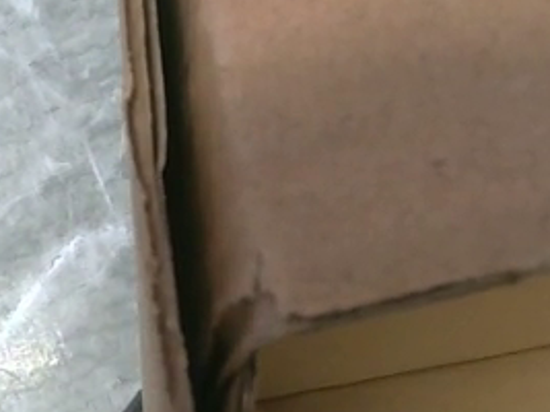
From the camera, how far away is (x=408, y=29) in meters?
0.075

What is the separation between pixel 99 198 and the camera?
23.0 centimetres

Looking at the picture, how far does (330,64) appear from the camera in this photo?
0.073 meters

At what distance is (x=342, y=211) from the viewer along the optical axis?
0.066 m

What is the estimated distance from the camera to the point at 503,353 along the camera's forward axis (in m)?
0.230

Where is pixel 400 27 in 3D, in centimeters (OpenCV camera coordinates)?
(1.1, -1.6, 7.5)

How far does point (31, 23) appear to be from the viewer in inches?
9.40

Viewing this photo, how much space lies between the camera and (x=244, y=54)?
0.073 meters

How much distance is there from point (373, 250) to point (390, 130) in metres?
0.011

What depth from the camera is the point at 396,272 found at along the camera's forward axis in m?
0.063

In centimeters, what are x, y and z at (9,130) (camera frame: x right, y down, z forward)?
(-7.6, -2.1, 23.0)

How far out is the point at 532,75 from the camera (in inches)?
2.87

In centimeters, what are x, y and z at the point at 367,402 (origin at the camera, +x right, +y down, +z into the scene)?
(2.6, 5.5, 22.3)
